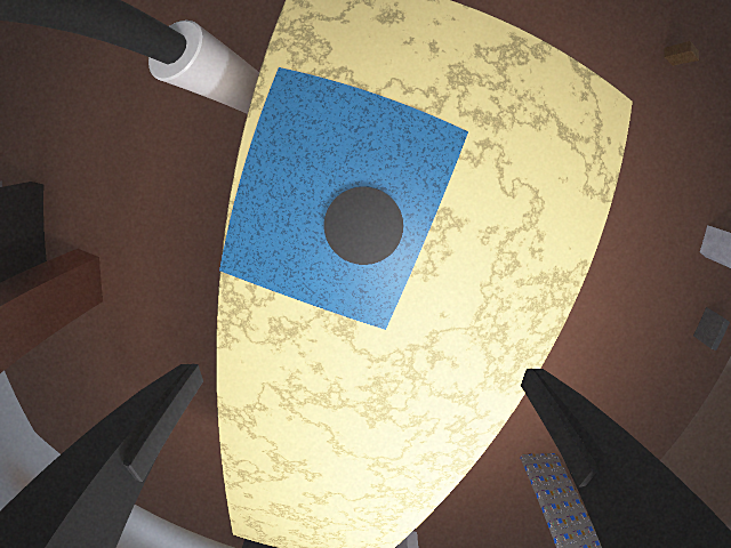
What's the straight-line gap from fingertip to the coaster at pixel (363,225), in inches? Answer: approx 11.0 inches
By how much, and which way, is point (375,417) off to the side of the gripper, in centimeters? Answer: Something like 1.7 centimeters right.
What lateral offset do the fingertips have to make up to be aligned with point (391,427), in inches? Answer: Just about 1.7 inches right.
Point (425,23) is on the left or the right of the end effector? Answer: I'd say right.
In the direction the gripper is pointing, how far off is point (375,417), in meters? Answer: Something like 0.280 meters.
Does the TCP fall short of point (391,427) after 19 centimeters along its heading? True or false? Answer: true
